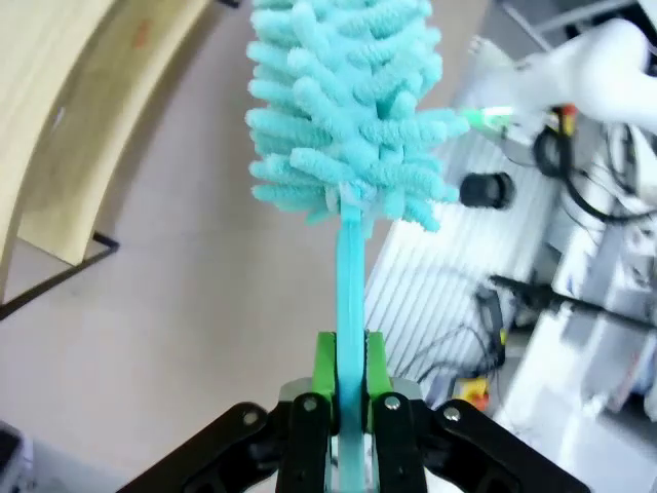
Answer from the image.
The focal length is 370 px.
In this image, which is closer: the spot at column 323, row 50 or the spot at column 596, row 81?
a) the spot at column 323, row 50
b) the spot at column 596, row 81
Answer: a
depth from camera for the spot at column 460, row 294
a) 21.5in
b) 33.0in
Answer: b
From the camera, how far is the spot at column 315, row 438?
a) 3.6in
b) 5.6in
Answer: a
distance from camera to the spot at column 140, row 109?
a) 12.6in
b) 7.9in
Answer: a
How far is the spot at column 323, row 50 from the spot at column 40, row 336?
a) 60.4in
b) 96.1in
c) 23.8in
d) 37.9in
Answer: c
